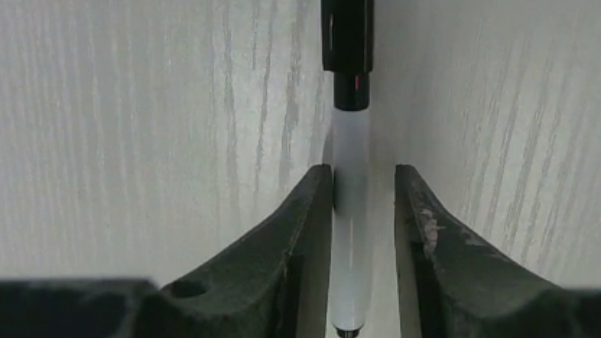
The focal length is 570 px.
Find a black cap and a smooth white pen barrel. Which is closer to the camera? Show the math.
Black cap: at (347, 25), depth ≈ 11.9 cm
Smooth white pen barrel: at (350, 280), depth ≈ 14.5 cm
Depths: 11.9 < 14.5
Closer to the camera: black cap
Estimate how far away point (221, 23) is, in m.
0.14
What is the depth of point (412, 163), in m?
0.15
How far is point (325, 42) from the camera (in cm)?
12.2
